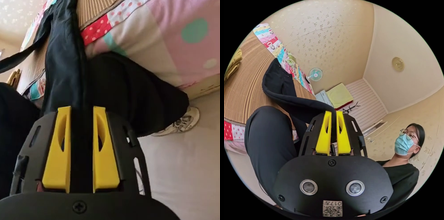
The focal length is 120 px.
- The spot at (174, 158) is further than the spot at (119, 29) by how much?
- 30.6 centimetres
- Is the spot at (23, 8) located more distant from the camera compared to the spot at (41, 62)?
- yes
- Estimate the camera's range to the spot at (105, 50).
- 21.2 centimetres
